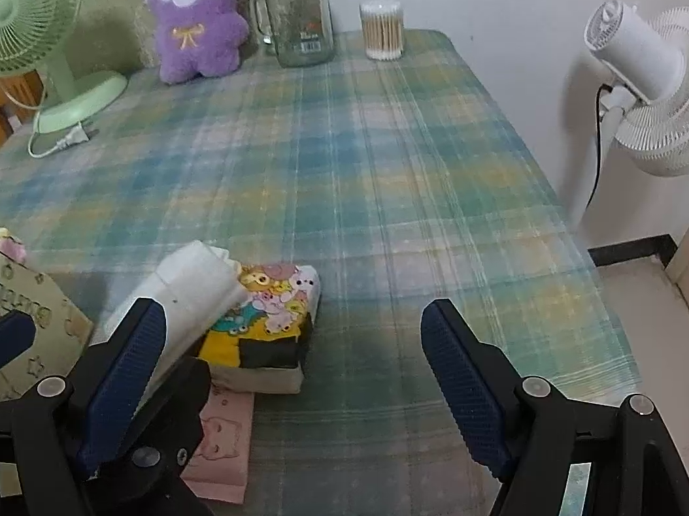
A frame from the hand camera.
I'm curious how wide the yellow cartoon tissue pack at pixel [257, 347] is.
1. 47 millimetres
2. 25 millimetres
1. 47 millimetres
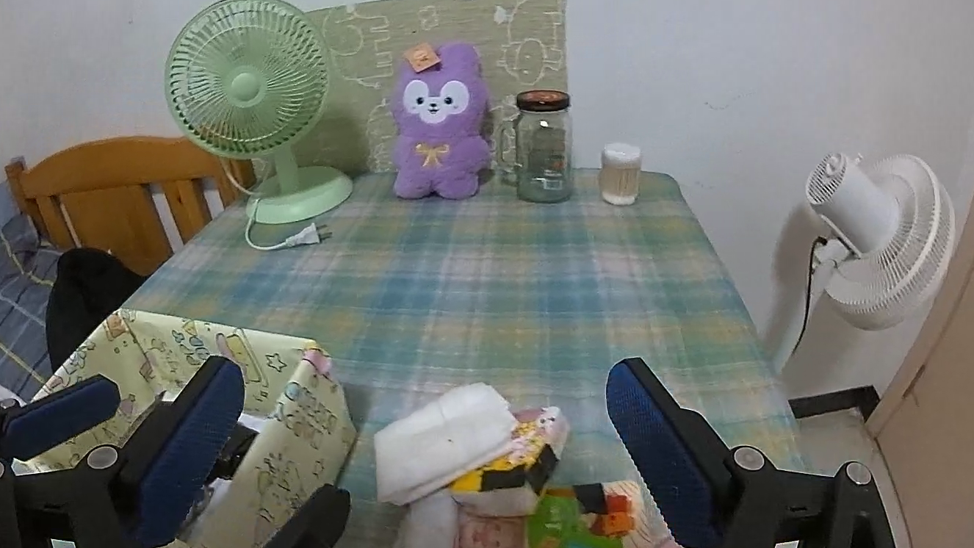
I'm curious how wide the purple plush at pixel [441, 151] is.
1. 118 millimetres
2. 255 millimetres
1. 118 millimetres
